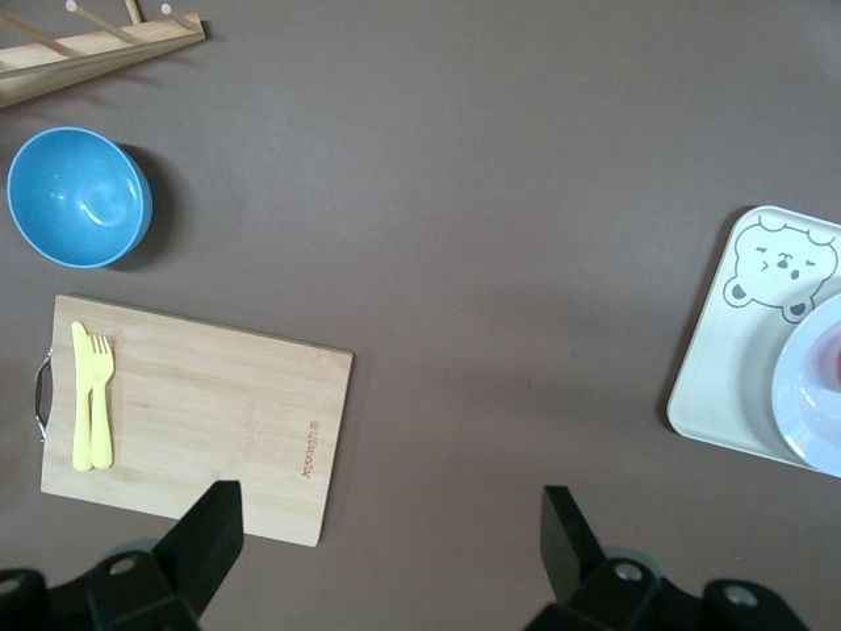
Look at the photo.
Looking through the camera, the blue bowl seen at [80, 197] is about 52.3 centimetres away.
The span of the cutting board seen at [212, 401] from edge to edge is 32.1 centimetres.
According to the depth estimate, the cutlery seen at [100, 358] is 55.2 centimetres from the camera.
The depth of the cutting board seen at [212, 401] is 56.3 centimetres.
